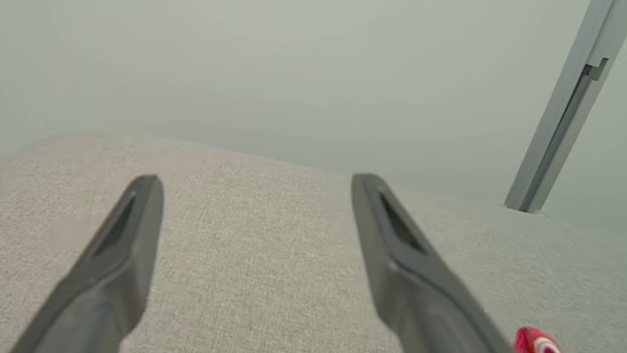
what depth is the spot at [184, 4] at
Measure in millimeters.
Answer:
approx. 707 mm
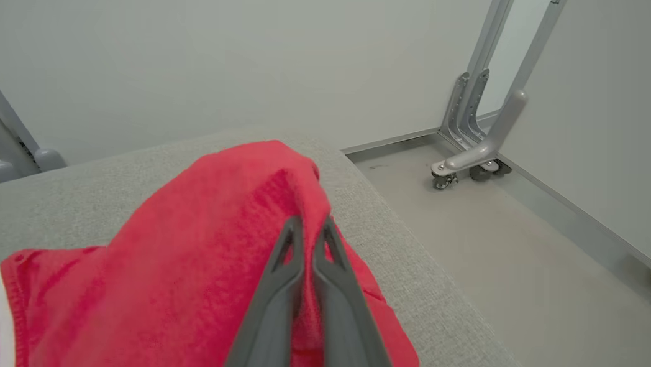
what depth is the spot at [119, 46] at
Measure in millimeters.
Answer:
approx. 476 mm
